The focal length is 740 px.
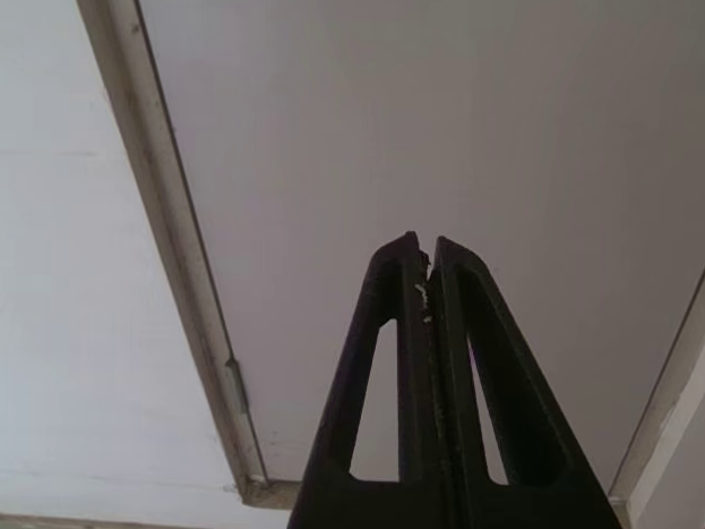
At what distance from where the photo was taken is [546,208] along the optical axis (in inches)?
26.83

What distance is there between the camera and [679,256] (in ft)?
2.319

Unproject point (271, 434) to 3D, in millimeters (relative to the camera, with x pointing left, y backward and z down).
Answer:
(113, -1019, 234)

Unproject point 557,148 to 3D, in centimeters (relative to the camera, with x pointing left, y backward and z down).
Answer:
(-17.5, -63.3, -9.9)

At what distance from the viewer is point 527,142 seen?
2.074 feet

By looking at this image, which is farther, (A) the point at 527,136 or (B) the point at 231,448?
(B) the point at 231,448

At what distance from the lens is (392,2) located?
21.91 inches

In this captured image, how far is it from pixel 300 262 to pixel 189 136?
0.175m

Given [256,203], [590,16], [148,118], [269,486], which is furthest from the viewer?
[269,486]

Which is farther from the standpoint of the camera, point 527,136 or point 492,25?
point 527,136

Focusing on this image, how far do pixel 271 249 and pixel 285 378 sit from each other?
225 mm

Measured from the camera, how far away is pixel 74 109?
0.620 m

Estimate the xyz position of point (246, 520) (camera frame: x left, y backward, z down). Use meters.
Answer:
(0.167, -1.147, 0.400)

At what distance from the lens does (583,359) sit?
83.0 cm

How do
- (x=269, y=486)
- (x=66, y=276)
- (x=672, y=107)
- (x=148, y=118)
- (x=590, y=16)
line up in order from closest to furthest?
(x=590, y=16), (x=672, y=107), (x=148, y=118), (x=66, y=276), (x=269, y=486)

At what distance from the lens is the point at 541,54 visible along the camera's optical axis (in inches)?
22.61

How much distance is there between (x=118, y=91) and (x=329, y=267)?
26.8 centimetres

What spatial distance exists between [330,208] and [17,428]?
1.979ft

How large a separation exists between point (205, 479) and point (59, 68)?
26.06 inches

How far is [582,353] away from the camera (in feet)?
2.704

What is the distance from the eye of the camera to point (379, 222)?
71.3cm

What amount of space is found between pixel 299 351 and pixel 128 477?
39.8cm

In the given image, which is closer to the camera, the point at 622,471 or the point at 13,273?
the point at 13,273
